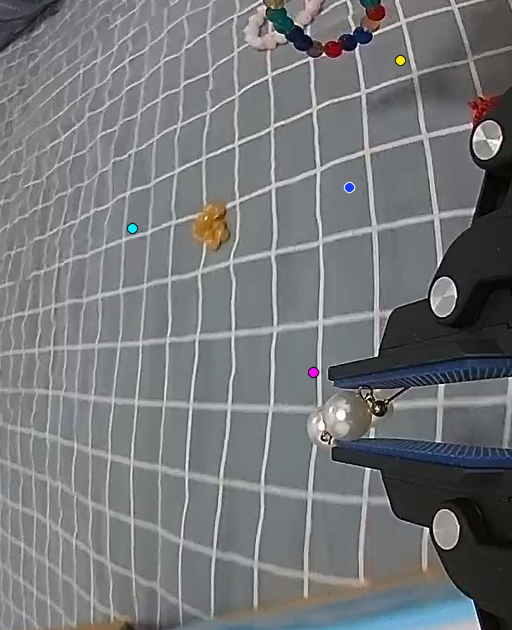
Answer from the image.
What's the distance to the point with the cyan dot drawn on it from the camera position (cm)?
Somewhere near 46.7 cm.
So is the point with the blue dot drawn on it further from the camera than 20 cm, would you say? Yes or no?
yes
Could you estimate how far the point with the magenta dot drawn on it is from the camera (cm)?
It's about 29.7 cm away.
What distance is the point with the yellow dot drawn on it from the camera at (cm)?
29.3 cm from the camera.
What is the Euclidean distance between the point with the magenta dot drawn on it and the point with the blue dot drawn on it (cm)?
About 11.4 cm.
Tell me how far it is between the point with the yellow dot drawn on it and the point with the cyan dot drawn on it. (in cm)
Around 28.3 cm, point to point.
